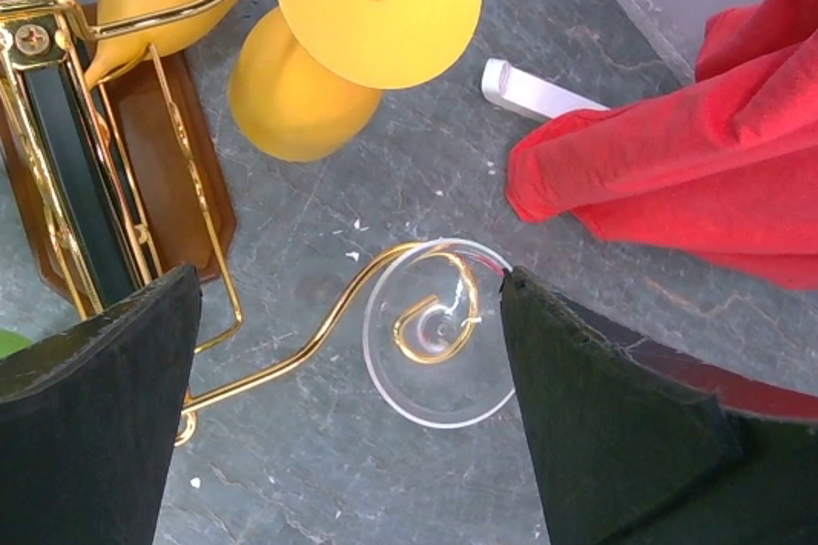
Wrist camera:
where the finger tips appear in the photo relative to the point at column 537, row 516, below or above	above
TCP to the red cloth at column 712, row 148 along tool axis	125mm
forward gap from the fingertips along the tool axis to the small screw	53mm
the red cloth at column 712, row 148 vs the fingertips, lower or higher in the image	higher
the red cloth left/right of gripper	right
